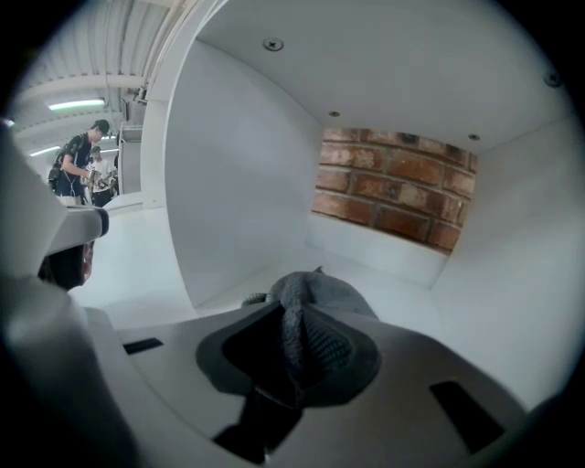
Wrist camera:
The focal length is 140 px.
Prompt: what depth is the point at 376,255 at
A: 219 millimetres
B: 496 millimetres
C: 329 millimetres
Response: A

Prompt: What's the camera-distance offset of the point at 365,260 beyond the point at 404,308?
A: 170 millimetres
B: 80 millimetres
Response: B

Prompt: Give me the depth of the point at 192,155.
A: 16 millimetres
B: 35 millimetres
C: 77 millimetres
Response: C

